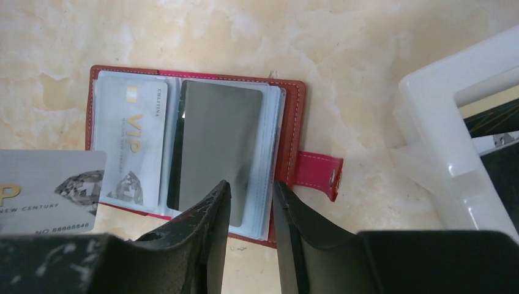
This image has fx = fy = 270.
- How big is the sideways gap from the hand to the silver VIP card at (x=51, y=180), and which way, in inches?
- 4.0 inches to the left
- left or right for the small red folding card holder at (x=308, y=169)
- right
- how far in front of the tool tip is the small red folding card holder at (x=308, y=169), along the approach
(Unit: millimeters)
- 14 millimeters
